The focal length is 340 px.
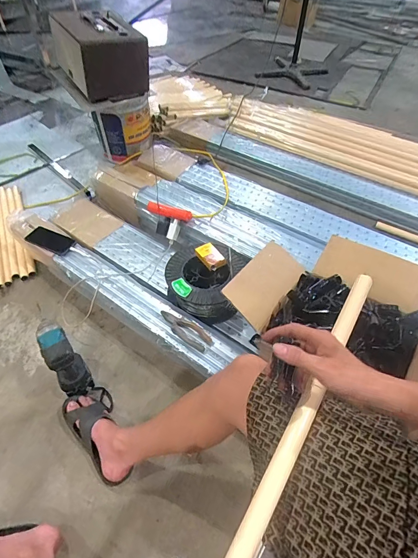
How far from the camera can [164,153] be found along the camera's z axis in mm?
1600

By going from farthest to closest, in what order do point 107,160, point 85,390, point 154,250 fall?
point 107,160 → point 154,250 → point 85,390

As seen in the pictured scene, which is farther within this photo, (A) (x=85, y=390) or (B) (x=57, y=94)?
(B) (x=57, y=94)

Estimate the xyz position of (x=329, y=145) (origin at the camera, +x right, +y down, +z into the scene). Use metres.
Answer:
(0.548, -0.610, 1.559)

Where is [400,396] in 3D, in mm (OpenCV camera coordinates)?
(224, 138, 399)

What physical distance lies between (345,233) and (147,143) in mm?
1023

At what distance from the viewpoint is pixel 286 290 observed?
35.30 inches

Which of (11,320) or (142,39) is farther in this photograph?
(142,39)

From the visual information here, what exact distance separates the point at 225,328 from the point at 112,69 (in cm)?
110.6

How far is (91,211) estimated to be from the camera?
1313 mm

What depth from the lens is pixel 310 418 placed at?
1.499 ft

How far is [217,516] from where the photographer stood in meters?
0.762

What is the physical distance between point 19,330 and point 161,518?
2.284 ft

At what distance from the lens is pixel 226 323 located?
1.000m

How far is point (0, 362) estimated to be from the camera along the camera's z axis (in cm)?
101.4

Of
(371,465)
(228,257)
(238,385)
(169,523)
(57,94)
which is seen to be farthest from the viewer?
(57,94)

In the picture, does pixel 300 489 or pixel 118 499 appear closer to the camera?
pixel 300 489

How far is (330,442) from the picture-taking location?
0.442m

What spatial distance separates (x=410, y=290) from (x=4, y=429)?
1.115 metres

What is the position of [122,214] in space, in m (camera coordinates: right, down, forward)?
(-0.352, -0.260, 1.383)

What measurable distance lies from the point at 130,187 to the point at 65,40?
593mm

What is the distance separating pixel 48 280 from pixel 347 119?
1.746 metres

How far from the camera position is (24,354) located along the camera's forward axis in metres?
1.025
